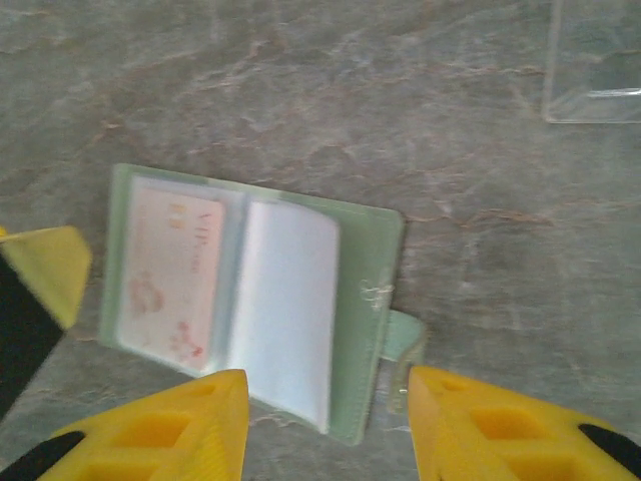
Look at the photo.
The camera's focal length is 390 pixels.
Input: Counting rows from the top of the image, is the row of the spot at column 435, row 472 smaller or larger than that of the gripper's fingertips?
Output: larger
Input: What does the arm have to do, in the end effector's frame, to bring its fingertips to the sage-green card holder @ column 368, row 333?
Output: right 1.9 cm, then down 4.0 cm, then forward 6.7 cm
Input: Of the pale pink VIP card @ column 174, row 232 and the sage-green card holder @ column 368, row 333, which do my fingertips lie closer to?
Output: sage-green card holder
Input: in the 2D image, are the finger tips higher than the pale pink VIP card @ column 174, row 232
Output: no
